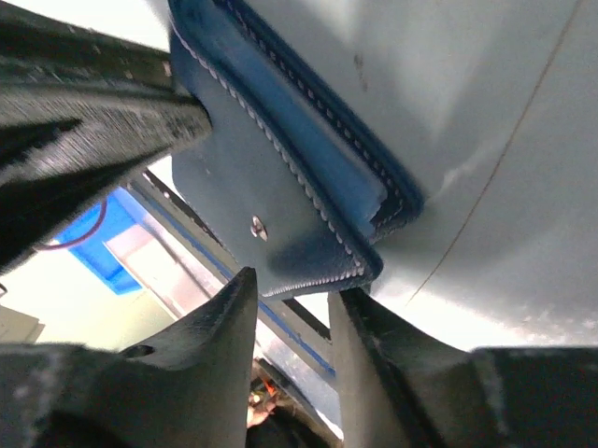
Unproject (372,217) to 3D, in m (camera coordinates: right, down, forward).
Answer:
(0.016, -0.001, 0.090)

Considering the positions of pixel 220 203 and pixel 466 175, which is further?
pixel 220 203

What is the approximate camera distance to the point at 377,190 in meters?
0.086

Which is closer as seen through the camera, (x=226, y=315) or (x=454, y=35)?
(x=454, y=35)

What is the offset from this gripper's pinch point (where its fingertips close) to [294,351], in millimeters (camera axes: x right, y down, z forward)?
(-1, 96, 207)

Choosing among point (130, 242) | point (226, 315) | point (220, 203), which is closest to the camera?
point (226, 315)

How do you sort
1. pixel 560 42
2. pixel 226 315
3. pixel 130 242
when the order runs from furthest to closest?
pixel 130 242 > pixel 226 315 > pixel 560 42

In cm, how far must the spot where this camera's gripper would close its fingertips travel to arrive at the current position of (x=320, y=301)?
6.6

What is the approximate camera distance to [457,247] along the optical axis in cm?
9.4

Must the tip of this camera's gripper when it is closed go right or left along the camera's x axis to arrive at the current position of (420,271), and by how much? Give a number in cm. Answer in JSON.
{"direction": "right", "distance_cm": 3.7}

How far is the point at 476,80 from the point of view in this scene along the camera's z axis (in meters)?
0.061

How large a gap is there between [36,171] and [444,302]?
117 mm

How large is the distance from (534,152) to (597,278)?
2.7 cm

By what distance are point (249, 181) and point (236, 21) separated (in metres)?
0.044

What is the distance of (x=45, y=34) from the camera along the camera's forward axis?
0.337 ft

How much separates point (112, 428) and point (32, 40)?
10.6 centimetres

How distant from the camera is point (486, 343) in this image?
11.4 centimetres

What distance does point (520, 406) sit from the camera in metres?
0.031

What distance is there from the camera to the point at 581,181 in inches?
2.36

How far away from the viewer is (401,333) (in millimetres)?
83

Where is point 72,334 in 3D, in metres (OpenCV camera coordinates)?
(-0.661, 0.323, 1.154)

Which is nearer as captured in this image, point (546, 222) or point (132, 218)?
point (546, 222)

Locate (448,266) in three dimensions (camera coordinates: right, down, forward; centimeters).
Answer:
(3.8, 1.1, 10.1)

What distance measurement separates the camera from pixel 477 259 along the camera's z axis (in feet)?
0.298

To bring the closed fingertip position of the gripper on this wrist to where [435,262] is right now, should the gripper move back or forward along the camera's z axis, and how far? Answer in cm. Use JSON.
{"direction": "back", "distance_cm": 4.5}

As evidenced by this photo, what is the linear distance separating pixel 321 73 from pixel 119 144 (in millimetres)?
60

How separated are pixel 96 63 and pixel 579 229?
12.0 centimetres
